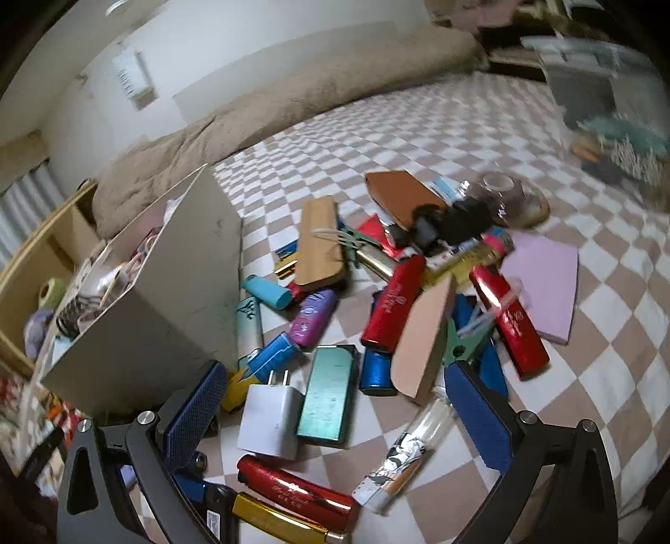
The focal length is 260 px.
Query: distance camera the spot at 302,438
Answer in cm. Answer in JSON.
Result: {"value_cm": 13.8}
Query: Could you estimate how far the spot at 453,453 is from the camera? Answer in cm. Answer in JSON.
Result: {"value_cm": 10.5}
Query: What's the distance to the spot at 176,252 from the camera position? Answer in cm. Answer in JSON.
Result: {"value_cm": 17.3}
